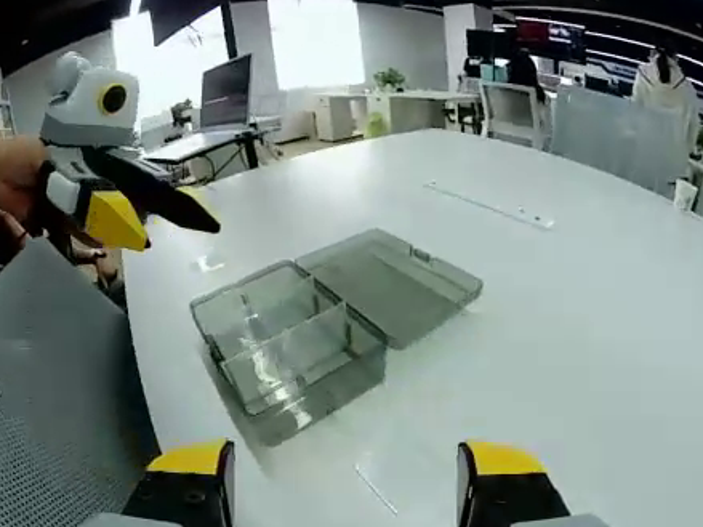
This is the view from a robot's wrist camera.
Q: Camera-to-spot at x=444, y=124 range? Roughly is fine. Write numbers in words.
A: four thousand thirty-two millimetres
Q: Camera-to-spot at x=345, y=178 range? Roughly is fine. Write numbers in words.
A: seven hundred forty-eight millimetres
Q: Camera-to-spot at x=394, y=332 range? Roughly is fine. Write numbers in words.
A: two hundred seventy-four millimetres
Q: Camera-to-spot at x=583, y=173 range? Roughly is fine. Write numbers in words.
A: seven hundred seventy-six millimetres
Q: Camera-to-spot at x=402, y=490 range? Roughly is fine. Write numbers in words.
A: one hundred eighty-two millimetres
